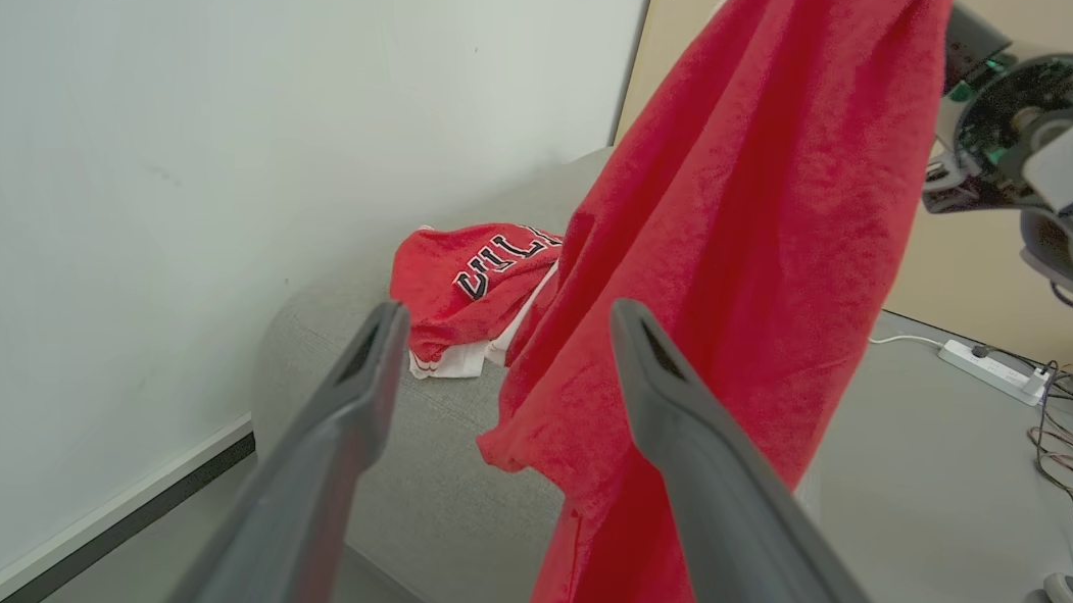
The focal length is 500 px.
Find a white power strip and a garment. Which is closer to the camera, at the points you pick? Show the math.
White power strip: pixel (1020, 385), depth ≈ 112.2 cm
Garment: pixel (471, 272), depth ≈ 46.9 cm
Comparison: 46.9 < 112.2
Closer to the camera: garment
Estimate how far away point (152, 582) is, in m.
0.564
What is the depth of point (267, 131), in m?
0.582
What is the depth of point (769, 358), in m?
0.173
